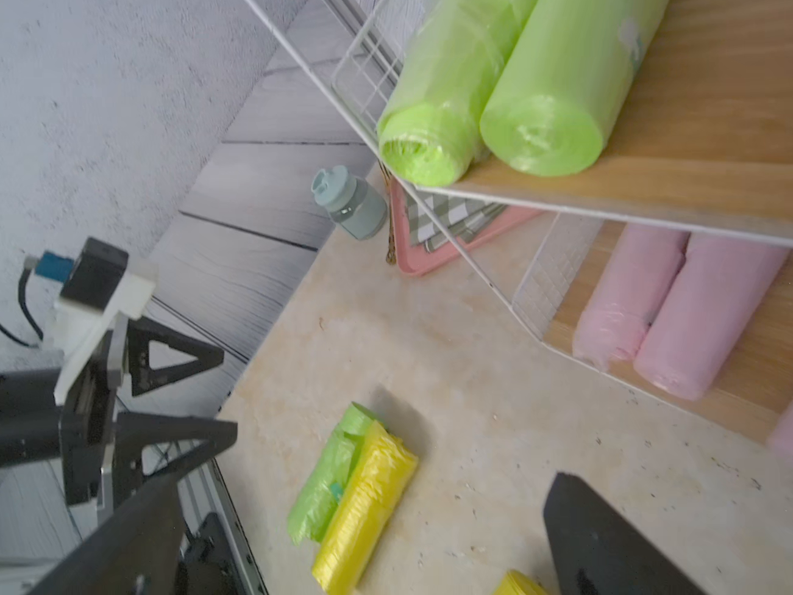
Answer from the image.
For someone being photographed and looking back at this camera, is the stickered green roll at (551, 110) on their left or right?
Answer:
left
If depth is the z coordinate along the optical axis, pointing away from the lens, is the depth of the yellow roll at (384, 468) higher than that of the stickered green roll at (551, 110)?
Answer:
yes
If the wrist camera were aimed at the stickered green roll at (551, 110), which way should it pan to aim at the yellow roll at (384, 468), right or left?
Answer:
left
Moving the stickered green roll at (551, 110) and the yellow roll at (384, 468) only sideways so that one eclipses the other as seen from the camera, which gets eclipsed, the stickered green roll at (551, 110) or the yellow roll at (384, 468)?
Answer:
the yellow roll
